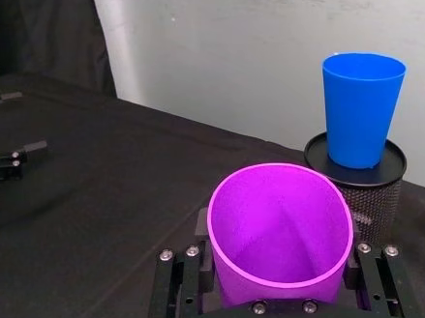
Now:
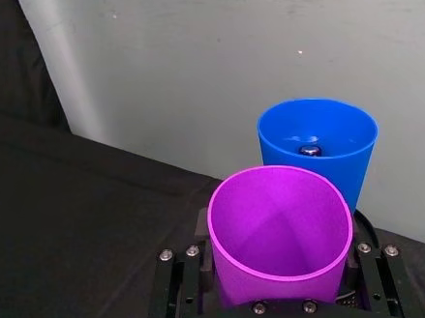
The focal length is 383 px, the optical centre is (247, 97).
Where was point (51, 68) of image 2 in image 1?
[111, 63]
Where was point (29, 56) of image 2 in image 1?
[97, 50]
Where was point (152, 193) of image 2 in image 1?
[217, 148]
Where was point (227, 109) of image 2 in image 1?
[267, 105]
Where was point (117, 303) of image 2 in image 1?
[198, 213]
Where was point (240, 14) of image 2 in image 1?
[285, 19]
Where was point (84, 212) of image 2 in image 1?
[163, 157]
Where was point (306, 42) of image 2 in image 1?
[342, 45]
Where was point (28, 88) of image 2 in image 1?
[93, 78]
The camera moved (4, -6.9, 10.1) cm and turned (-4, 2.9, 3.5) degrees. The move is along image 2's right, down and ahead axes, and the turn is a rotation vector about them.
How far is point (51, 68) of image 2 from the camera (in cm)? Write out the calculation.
Match in image 1: (111, 63)
Lens distortion: small
Corrected for the turn = (111, 63) rotated by (4, -2.9, -3.5) degrees = (85, 44)
Parallax in x = 85 − 51 = 34 px
Pixels from centre = 85 − 247 = -162 px
Depth = (focal length × move right − pixels from centre × move ahead) / parallax = (383 × 4 − (-162) × 10.1) / 34 = (1532 − (-1636.2)) / 34 = 3168.2 / 34 = 93.2 cm
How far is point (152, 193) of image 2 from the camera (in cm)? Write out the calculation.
Match in image 1: (217, 148)
Lens distortion: small
Corrected for the turn = (217, 148) rotated by (4, -2.9, -3.5) degrees = (200, 124)
Parallax in y = 124 − 193 = -69 px
Pixels from centre = 124 − 97 = 27 px
Depth = (focal length × move down − pixels from centre × move ahead) / parallax = (383 × (-6.9) − 27 × 10.1) / (-69) = (-2642.7 − 272.7) / (-69) = -2915.4 / (-69) = 42.3 cm
